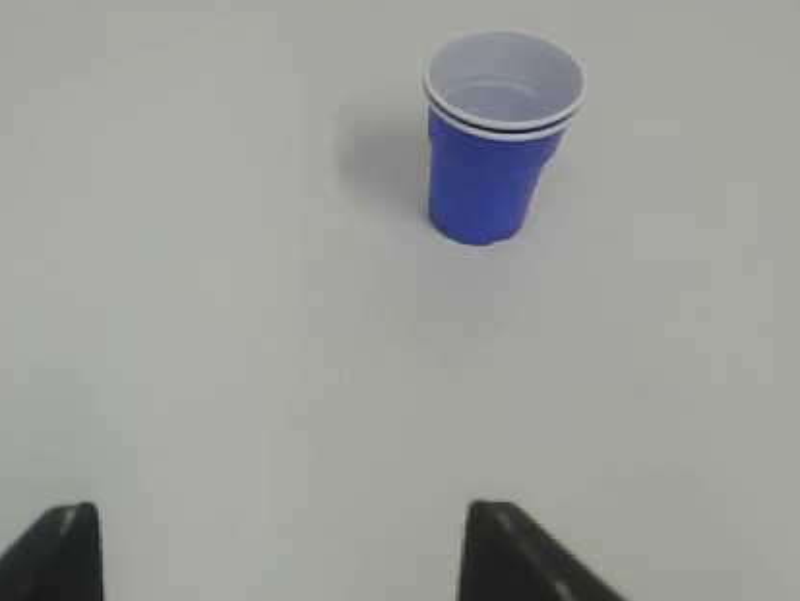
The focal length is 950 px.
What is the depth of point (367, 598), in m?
0.374
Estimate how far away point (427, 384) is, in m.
0.438
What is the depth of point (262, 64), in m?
0.595
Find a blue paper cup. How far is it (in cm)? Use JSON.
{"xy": [504, 92], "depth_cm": 47.9}
